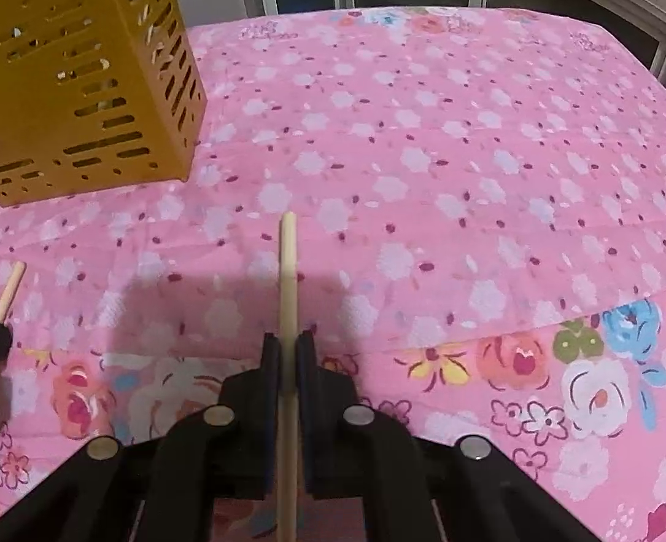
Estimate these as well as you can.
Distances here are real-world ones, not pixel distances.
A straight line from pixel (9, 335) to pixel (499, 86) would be 0.32 meters long.
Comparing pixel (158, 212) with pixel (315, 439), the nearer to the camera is pixel (315, 439).
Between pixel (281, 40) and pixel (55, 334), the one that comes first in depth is pixel (55, 334).
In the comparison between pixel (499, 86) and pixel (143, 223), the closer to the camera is pixel (143, 223).
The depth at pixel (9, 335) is 0.13 meters.
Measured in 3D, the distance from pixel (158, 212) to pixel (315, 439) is 0.14 meters.
